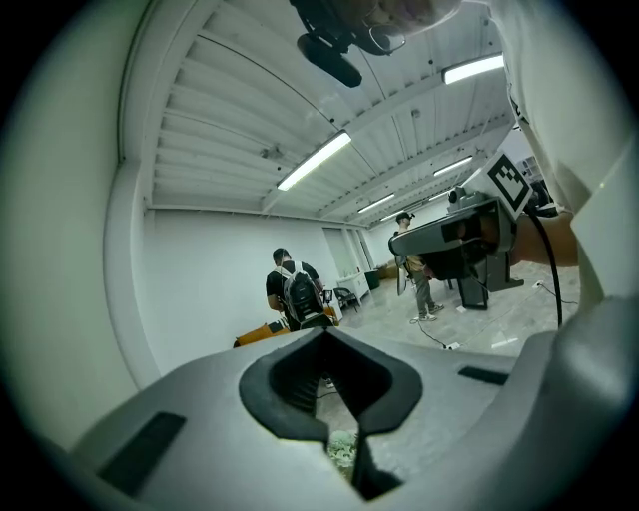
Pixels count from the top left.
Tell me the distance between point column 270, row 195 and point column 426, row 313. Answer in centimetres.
338.5 centimetres.
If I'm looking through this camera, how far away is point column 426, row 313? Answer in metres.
2.005 metres.
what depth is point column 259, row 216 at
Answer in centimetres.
306.9 centimetres.
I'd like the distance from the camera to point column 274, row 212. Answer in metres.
3.121 metres.
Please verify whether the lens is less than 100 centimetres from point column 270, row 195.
No.
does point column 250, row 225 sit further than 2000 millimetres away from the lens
Yes.
